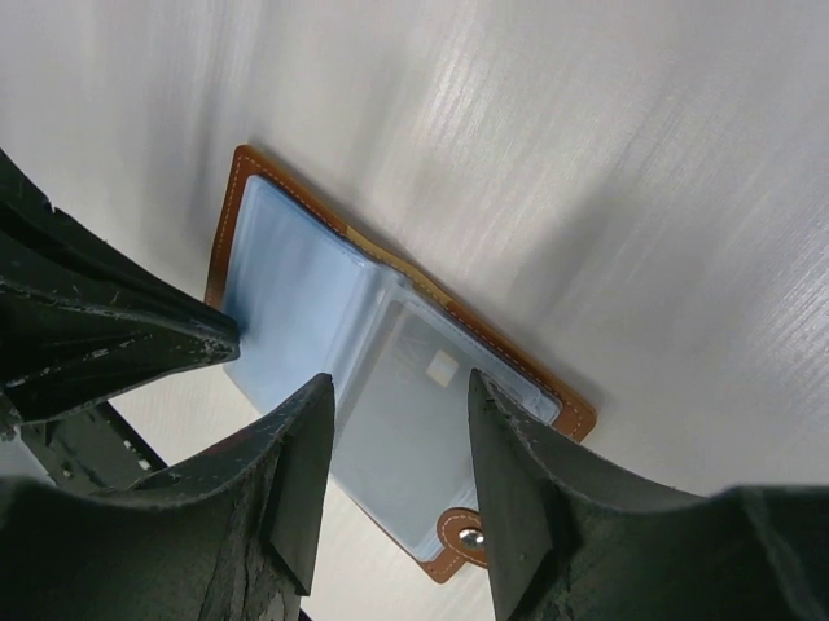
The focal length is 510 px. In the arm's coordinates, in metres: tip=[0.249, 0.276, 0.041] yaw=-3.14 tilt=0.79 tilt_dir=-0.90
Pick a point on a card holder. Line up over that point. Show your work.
Card holder: pixel (320, 300)
Going straight down, the gripper lands at: (437, 361)
Offset right in the image ≈ -0.048 m
Offset up in the image ≈ 0.014 m
Image right, in the arm's axes = (cos(yaw), sin(yaw)) = (cos(-3.14), sin(-3.14)) = (-1.000, -0.002)
Image up, in the arm's axes = (-sin(yaw), cos(yaw)) = (0.002, -1.000)
Move = offset right · image right + offset up · image up = -0.048 · (-1.000, -0.002) + 0.014 · (0.002, -1.000) = (0.048, -0.014) m
Goal = tip + move = (0.249, 0.276) + (0.048, -0.014) = (0.297, 0.262) m
Distance to move = √(0.048² + (-0.014)²) = 0.050 m
Already lined up (within 0.02 m)? 0.050 ≥ 0.02, so no
